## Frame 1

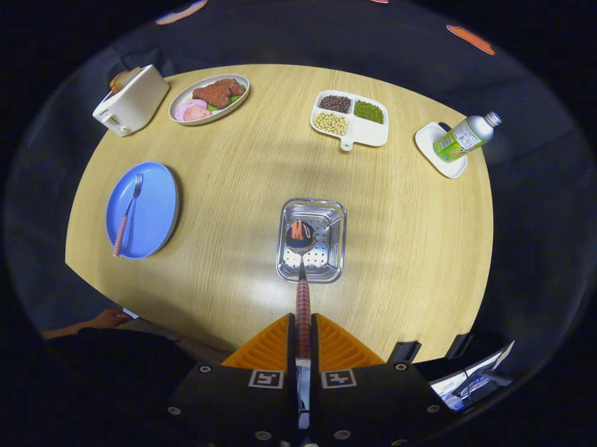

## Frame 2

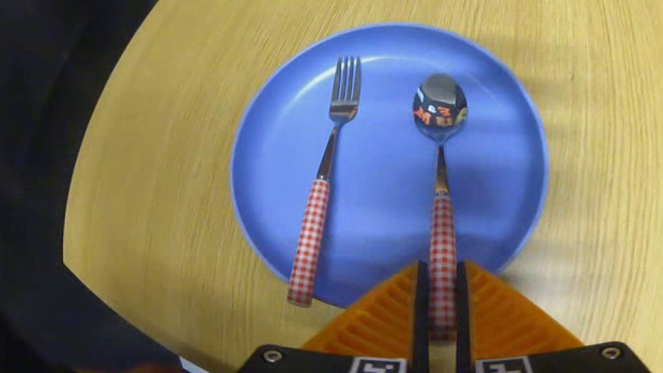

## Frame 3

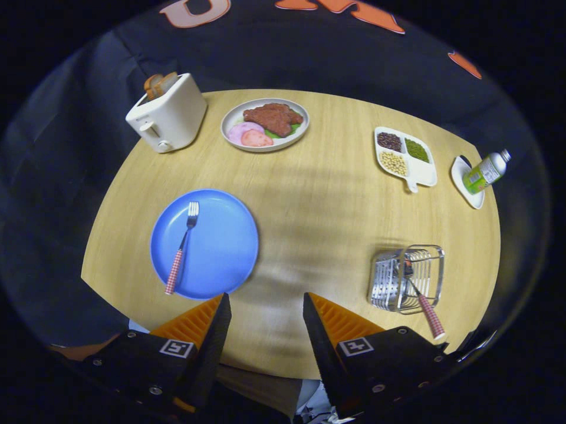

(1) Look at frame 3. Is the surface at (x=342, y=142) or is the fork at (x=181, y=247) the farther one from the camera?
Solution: the surface at (x=342, y=142)
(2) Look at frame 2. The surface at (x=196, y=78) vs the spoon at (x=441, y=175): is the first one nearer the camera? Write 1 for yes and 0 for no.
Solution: 0
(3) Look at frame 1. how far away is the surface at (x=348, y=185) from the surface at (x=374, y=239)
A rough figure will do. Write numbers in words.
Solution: eleven centimetres
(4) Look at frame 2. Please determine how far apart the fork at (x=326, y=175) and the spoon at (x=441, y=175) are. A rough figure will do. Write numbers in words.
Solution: seven centimetres
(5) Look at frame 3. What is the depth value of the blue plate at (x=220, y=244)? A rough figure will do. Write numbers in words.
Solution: thirty-one centimetres
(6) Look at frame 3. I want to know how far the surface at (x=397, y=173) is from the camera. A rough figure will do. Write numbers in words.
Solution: thirty-four centimetres
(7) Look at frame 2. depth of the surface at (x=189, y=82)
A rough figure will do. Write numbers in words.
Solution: thirty-three centimetres
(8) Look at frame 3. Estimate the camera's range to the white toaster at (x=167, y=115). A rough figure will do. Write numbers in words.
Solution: thirty centimetres
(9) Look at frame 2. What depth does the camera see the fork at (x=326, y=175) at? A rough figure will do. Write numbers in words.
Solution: twenty-three centimetres
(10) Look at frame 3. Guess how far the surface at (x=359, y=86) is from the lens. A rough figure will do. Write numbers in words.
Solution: forty-six centimetres
